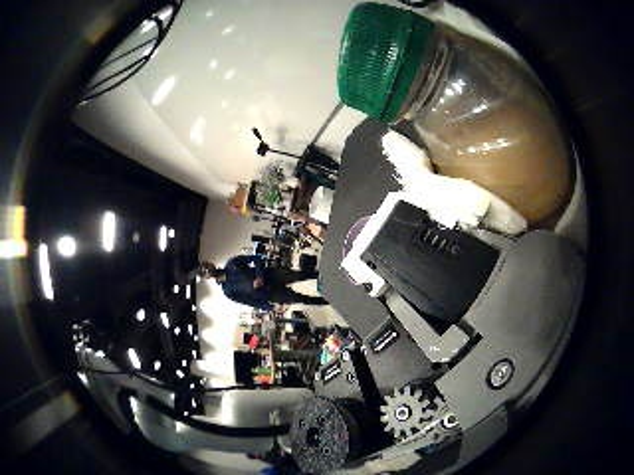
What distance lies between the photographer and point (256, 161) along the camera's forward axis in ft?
4.97

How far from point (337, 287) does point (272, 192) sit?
1.16 m

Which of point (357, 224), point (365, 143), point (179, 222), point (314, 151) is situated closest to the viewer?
point (357, 224)

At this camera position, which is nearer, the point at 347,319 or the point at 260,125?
the point at 347,319

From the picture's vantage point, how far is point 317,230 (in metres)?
2.01

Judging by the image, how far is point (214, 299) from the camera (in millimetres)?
5144

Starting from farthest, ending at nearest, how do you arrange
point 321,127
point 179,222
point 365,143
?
point 179,222, point 321,127, point 365,143

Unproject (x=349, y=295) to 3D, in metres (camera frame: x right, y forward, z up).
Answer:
(0.123, 0.480, -0.207)

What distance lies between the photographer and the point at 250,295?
1.55 m

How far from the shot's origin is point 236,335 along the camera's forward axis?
193.62 inches

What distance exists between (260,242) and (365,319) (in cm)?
557.2

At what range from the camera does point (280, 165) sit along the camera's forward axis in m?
1.50

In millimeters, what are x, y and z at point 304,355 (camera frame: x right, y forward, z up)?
(-130, 1861, -1792)

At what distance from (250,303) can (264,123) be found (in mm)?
1715

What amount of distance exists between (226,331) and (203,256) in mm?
3357

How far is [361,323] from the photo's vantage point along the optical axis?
0.39 meters

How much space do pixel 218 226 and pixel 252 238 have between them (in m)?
1.83

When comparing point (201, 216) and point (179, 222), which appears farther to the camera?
point (201, 216)

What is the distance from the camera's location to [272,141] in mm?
1069

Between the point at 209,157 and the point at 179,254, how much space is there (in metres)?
4.79

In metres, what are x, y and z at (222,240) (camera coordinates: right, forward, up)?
(-3.761, 5.776, -0.263)

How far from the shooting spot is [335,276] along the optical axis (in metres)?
0.59

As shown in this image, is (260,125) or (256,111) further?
(260,125)
